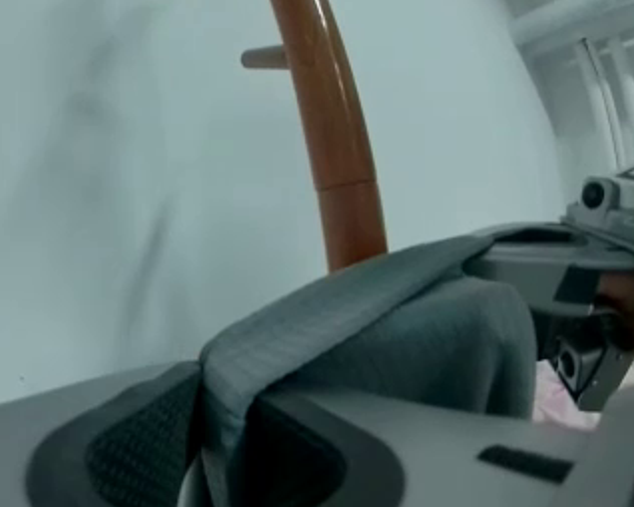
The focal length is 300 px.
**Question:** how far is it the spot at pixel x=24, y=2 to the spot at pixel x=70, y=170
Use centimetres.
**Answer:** 21.9 centimetres

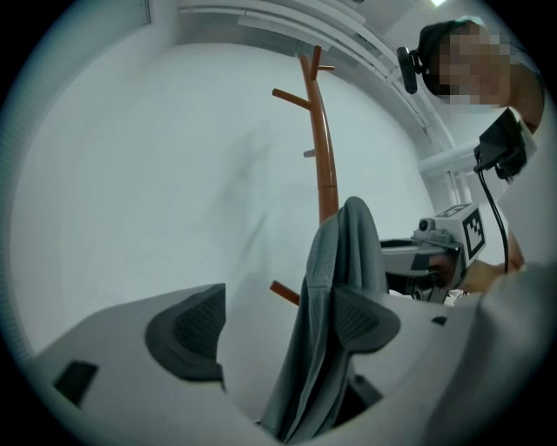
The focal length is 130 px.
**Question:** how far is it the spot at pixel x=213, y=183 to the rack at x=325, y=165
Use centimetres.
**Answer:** 33.0 centimetres

